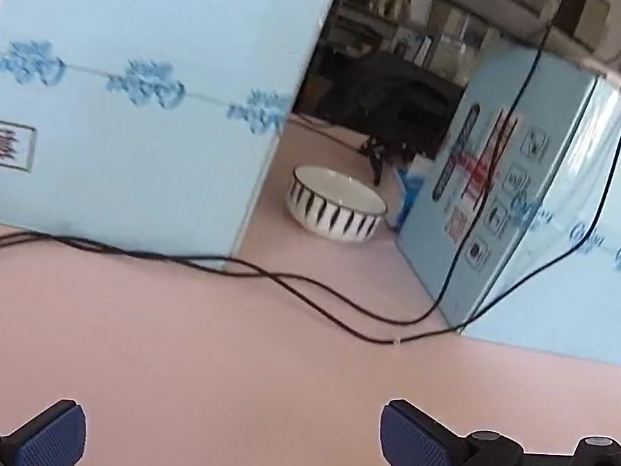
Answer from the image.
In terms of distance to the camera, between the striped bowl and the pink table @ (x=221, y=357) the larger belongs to the striped bowl.
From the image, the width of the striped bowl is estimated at 4 inches.
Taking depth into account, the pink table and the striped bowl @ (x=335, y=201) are 10 inches apart.
